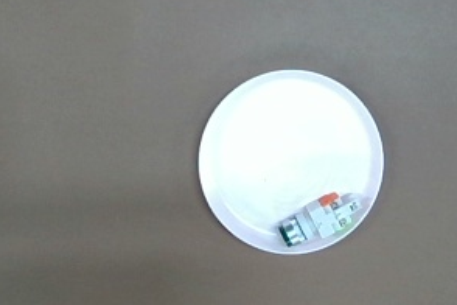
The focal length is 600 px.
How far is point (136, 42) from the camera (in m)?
0.614
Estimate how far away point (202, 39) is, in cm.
61.3
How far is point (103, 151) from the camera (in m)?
0.620
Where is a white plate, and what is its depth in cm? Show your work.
Pixel: (272, 140)
Edge pixels: (198, 162), (384, 162)
Size in the image = 384 - 198 = 186 px
Real size: about 18.8 cm
Distance from the camera = focal length * real size / size in the image = 600 * 18.8 / 186 = 60.6 cm
